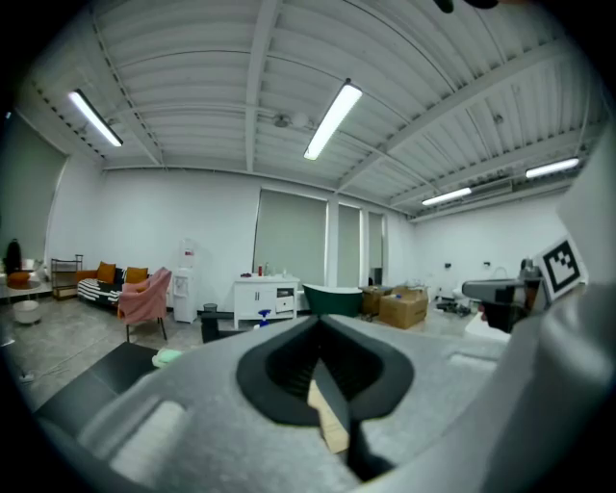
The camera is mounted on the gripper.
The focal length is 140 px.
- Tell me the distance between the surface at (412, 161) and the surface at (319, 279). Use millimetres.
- About 3856 millimetres
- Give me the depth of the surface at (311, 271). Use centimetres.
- About 394.8 centimetres
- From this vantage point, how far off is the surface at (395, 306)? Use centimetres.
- About 281.3 centimetres
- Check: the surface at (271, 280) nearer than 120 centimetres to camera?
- No
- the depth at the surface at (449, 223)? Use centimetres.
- About 434.9 centimetres
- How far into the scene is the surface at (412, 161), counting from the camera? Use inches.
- About 107.1 inches
